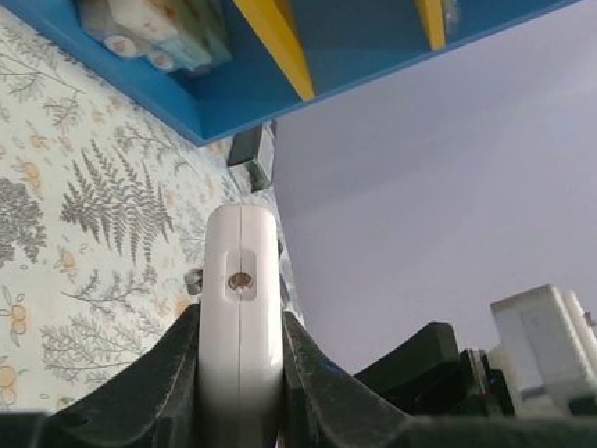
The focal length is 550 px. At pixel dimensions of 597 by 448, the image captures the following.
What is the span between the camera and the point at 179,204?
523mm

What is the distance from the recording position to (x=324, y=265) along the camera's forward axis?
2.880ft

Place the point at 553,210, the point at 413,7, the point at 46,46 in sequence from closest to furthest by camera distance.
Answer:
the point at 46,46 → the point at 413,7 → the point at 553,210

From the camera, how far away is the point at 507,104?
2.787 feet

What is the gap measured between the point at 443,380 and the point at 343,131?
70.0cm

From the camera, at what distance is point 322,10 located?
593 millimetres

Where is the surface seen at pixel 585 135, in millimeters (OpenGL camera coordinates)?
(402, 124, -809)

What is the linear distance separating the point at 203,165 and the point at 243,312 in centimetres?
52.2

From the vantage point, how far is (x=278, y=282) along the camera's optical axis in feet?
0.38

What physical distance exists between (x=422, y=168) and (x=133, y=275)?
0.57 m

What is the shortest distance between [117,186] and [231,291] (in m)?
0.34

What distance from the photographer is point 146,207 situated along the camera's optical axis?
455 mm

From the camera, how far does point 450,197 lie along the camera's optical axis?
84.5 cm

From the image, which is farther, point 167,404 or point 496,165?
point 496,165

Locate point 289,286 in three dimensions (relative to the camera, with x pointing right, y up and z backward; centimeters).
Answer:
(-1.4, -9.1, -78.7)

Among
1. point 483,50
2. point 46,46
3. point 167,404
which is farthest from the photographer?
point 483,50

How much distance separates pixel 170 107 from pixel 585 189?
587 mm

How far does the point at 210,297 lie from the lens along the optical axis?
11.0 cm

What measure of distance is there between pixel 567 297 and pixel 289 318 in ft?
0.38

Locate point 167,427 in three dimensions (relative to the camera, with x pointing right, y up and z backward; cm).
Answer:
(-1.7, -2.7, -6.8)

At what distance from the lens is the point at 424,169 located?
86.5 cm

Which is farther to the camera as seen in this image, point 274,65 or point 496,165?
point 496,165

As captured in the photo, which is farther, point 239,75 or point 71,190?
point 239,75
